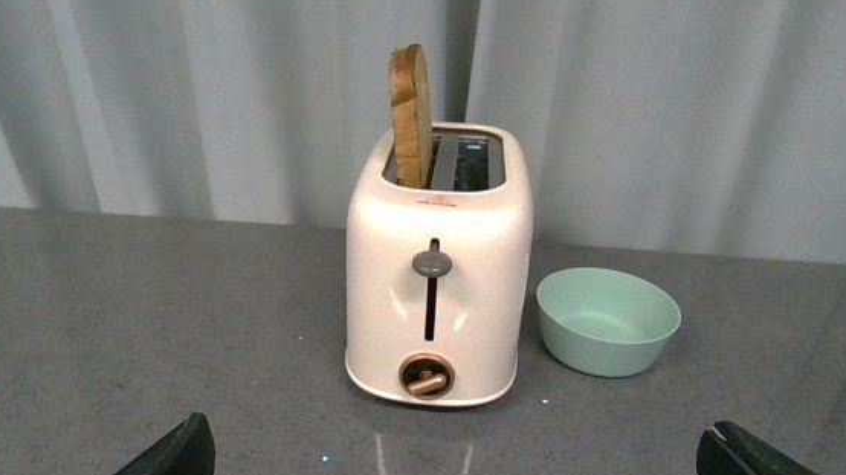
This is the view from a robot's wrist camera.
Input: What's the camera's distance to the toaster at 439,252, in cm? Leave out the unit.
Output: 36.9
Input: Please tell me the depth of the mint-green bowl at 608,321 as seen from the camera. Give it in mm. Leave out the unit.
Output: 574
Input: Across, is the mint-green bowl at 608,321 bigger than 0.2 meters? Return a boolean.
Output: false
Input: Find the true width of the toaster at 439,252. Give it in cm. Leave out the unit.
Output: 12.0
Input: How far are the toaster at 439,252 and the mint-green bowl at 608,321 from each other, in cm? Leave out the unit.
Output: 27.2
